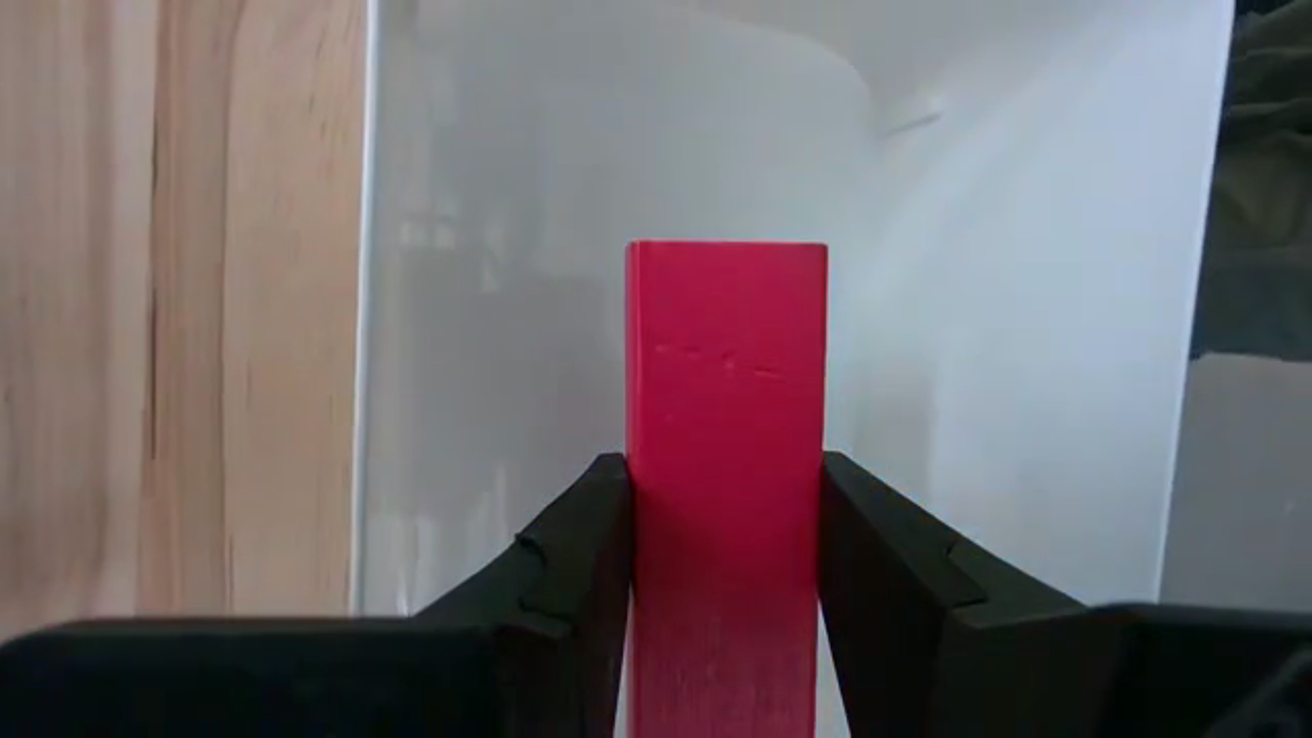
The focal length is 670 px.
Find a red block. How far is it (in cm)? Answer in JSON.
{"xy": [726, 298], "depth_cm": 9.2}
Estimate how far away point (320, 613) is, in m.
0.144
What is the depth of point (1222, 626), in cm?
3.7
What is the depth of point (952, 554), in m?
0.073
